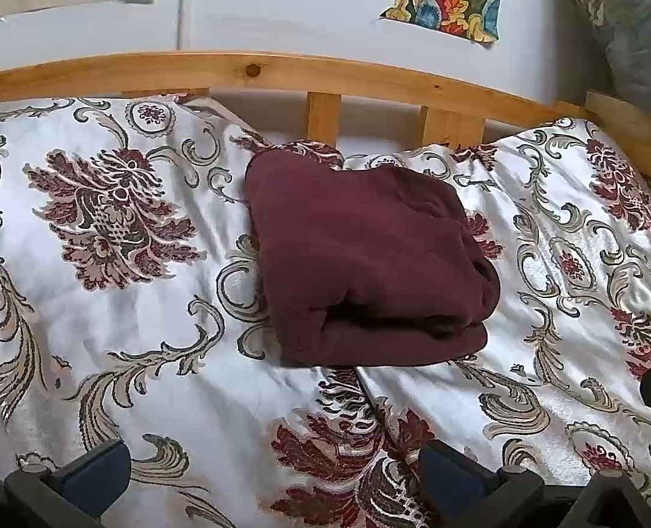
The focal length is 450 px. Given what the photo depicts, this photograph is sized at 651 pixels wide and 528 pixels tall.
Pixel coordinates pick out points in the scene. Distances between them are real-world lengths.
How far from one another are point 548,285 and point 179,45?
0.582 meters

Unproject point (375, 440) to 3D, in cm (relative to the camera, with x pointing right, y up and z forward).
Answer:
(3.0, -9.9, 24.0)

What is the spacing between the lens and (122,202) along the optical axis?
0.361m

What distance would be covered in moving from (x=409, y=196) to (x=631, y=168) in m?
0.467

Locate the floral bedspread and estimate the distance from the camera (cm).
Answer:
(60, 306), 24.6 cm

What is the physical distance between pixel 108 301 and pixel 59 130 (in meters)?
0.216

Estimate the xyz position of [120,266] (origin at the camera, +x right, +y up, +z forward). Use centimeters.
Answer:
(-15.4, 0.2, 31.4)

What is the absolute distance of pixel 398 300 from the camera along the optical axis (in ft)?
0.963

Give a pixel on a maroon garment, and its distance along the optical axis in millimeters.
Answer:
(364, 264), 291 millimeters

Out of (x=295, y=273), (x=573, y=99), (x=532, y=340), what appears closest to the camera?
(x=295, y=273)

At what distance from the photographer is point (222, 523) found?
0.170 metres

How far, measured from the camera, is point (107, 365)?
0.236 metres

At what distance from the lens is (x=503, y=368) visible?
0.334m

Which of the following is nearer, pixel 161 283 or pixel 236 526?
pixel 236 526

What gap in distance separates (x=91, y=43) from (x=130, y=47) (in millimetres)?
61

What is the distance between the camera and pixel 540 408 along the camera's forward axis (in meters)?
0.280

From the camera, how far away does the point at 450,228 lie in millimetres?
365

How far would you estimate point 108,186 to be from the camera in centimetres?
36.7

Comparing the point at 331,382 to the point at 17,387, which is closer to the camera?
the point at 17,387

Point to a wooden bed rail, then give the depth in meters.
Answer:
(244,74), 0.569 meters
